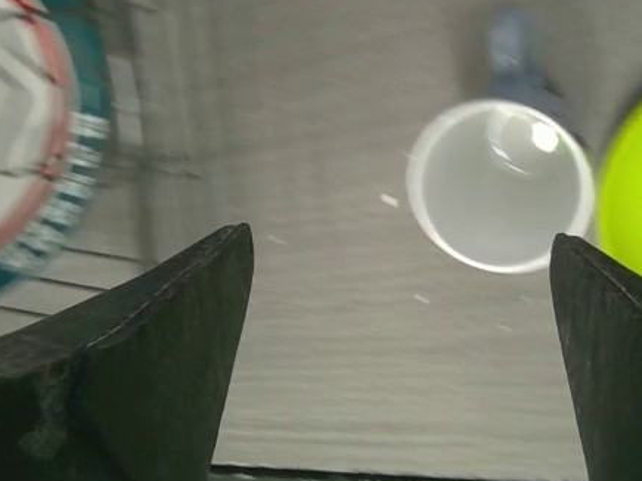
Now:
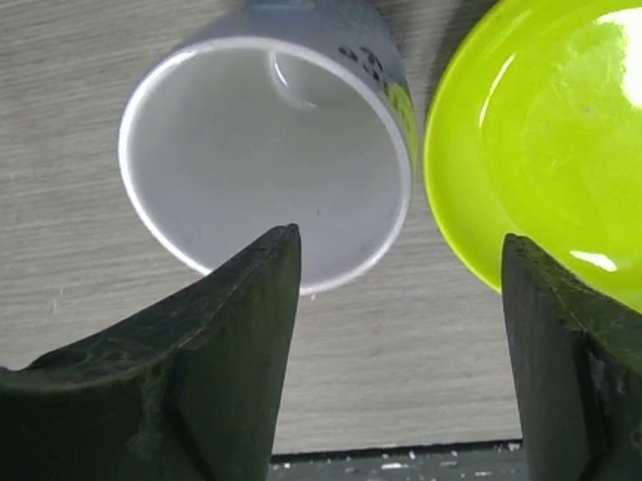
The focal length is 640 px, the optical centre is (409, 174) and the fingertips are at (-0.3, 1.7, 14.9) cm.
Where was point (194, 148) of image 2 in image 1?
[454, 183]
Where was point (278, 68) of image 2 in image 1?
[494, 142]
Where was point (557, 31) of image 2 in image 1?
out of view
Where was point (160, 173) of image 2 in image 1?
[436, 195]
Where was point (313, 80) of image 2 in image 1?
[521, 150]
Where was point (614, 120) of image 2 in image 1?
out of view
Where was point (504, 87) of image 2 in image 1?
out of view
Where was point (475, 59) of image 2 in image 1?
[639, 137]
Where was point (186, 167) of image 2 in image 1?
[446, 190]
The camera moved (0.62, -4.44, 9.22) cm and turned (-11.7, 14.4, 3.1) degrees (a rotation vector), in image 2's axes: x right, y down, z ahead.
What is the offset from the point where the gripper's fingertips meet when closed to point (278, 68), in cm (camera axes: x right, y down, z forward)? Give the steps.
Match in image 1: (494, 142)
Lens distortion: small
Without the rotation = (494, 142) rotated by (11.7, -14.4, -3.1) degrees = (326, 7)
Shift in y = 7 - 68 = -61 px
Pixels from centre = 7 - 174 = -167 px
Depth = (focal length * move down - pixels from centre * move ahead) / shift = (640 * (-4.44) - (-167) * 9.22) / (-61) = (-2841.6 - (-1539.74)) / (-61) = -1301.86 / (-61) = 21.3 cm
Right of the camera = (x - centre x) * depth / focal length = (278 - 409) * 21.3 / 640 = -4.4 cm
Down from the camera = (y - centre y) * depth / focal length = (68 - 174) * 21.3 / 640 = -3.5 cm
Offset = (right, down, depth) - fingertips = (-4.4, -3.5, 21.3) - (-0.3, 1.7, 14.9) = (-4.1, -5.2, 6.4) cm
Is that point where the fingertips would close? no
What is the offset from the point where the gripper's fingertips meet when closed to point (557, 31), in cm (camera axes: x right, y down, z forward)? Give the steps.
Match in image 1: out of view, so can't triangulate
Estimated depth ≈ 21.0 cm
Right of the camera = (x - centre x) * depth / focal length = (557 - 409) * 21.0 / 640 = 4.9 cm
Down from the camera = (y - centre y) * depth / focal length = (31 - 174) * 21.0 / 640 = -4.7 cm
Offset = (right, down, depth) - fingertips = (4.9, -4.7, 21.0) - (-0.3, 1.7, 14.9) = (5.2, -6.4, 6.1) cm
Is that point where the fingertips would close? no
